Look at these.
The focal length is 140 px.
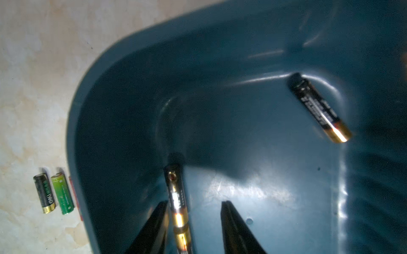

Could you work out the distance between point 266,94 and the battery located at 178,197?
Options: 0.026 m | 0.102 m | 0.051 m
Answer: 0.102 m
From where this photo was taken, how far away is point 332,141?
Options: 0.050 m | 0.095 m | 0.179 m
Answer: 0.095 m
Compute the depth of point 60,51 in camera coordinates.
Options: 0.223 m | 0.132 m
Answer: 0.132 m
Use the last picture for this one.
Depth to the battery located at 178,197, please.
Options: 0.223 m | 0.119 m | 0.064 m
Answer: 0.119 m
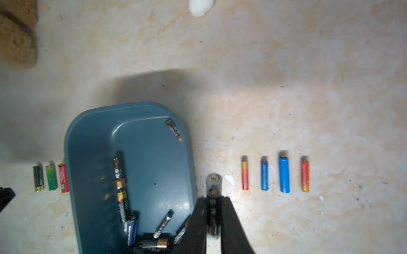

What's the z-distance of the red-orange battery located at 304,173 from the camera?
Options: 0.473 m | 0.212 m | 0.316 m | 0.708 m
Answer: 0.212 m
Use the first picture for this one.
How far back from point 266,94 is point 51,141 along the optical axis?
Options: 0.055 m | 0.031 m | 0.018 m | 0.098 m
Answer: 0.055 m
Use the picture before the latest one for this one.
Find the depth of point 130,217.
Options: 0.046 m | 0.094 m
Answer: 0.094 m
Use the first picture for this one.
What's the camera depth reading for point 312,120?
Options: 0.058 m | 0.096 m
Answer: 0.096 m
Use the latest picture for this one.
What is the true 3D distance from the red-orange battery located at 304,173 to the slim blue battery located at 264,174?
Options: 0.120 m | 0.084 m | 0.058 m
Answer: 0.058 m
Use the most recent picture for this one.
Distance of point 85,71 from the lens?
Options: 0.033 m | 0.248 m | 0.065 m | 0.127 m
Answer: 0.248 m
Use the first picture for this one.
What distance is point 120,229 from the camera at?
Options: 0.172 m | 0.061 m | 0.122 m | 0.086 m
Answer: 0.086 m
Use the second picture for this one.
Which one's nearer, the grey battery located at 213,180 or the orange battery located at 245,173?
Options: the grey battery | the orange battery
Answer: the grey battery
